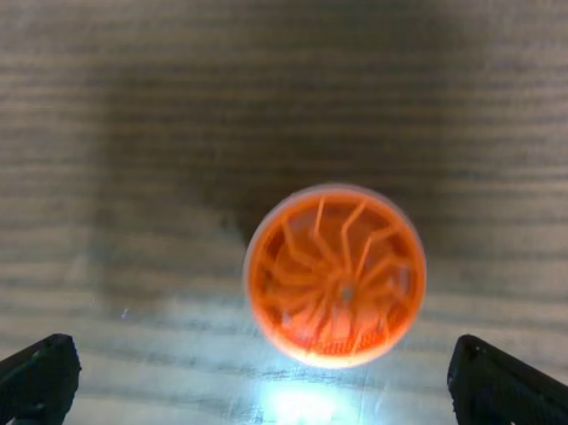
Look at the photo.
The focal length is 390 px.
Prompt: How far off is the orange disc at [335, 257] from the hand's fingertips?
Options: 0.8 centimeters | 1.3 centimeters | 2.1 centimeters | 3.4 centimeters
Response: 3.4 centimeters

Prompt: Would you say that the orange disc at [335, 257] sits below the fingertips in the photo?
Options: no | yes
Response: no

